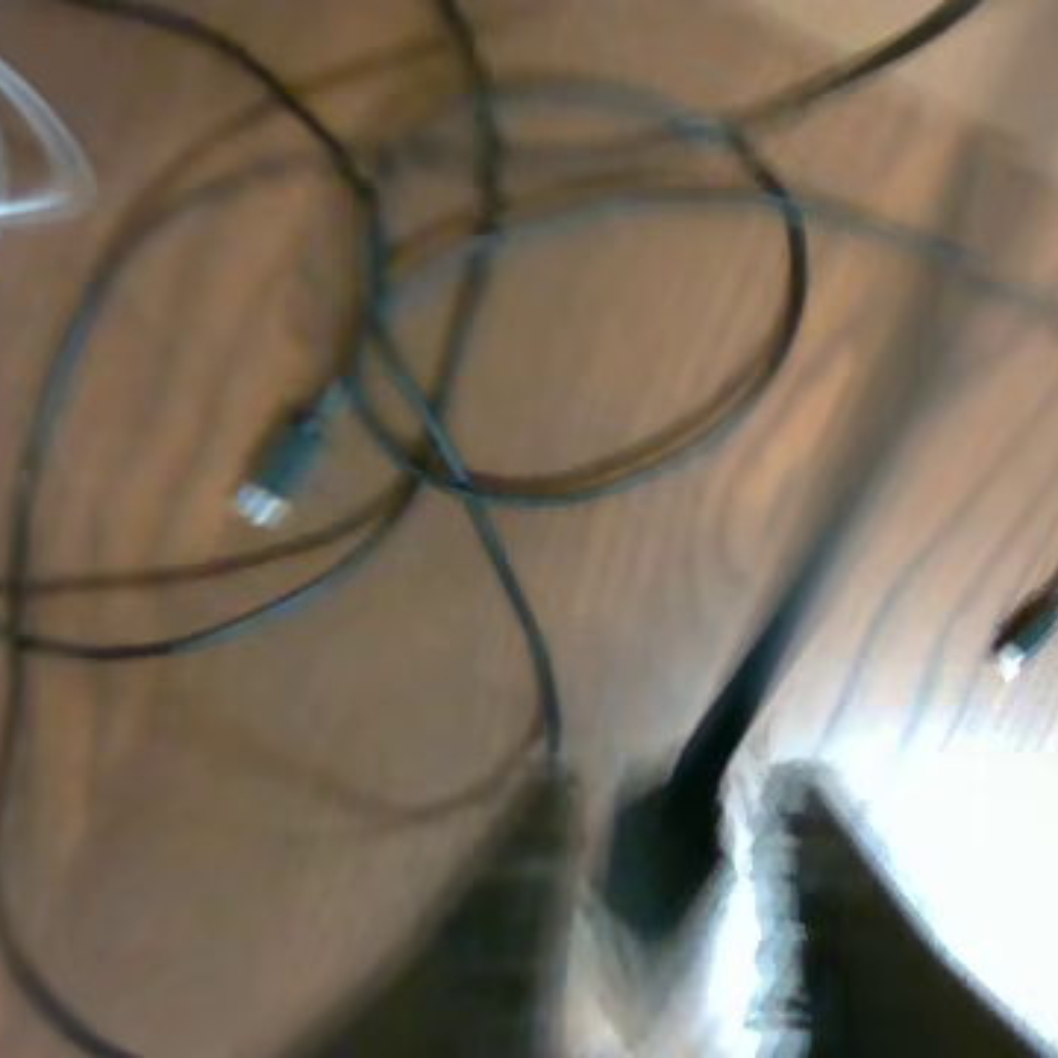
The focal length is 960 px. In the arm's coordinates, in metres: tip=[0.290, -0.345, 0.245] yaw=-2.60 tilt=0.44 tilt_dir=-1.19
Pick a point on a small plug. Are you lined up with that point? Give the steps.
Small plug: pixel (292, 451)
Going straight down, the gripper lands at: (604, 623)
Offset right in the picture: about -0.112 m
Offset up in the picture: about 0.062 m
Picture right, in the arm's axes = (cos(yaw), sin(yaw)) = (cos(-2.60), sin(-2.60)) = (-0.857, -0.516)
Picture up, in the arm's axes = (-sin(yaw), cos(yaw)) = (0.516, -0.857)
Move = offset right * picture right + offset up * picture up = -0.112 * (-0.857, -0.516) + 0.062 * (0.516, -0.857) = (0.128, 0.005) m
Target = tip + move = (0.290, -0.345) + (0.128, 0.005) = (0.418, -0.340) m
Length of the move = sqrt(0.128^2 + 0.005^2) = 0.128 m
Lined up (within 0.02 m)? 0.128 >= 0.02, so no
